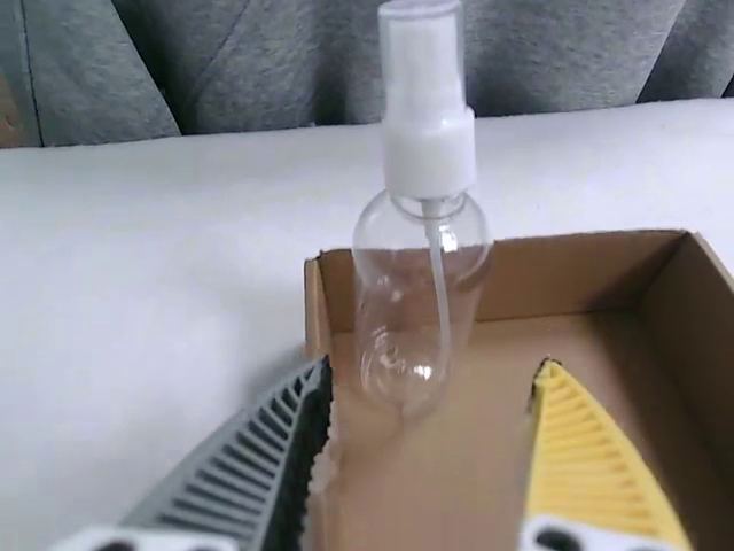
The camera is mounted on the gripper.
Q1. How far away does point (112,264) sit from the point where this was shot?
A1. It's 28.4 cm away.

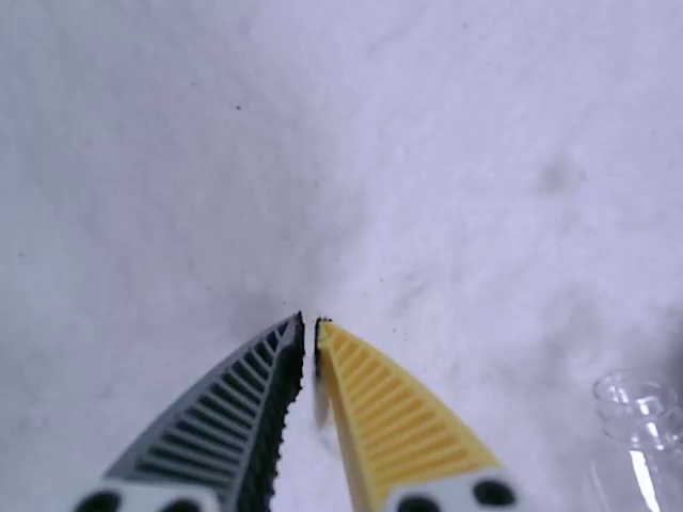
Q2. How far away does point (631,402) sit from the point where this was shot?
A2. It's 14.8 cm away.

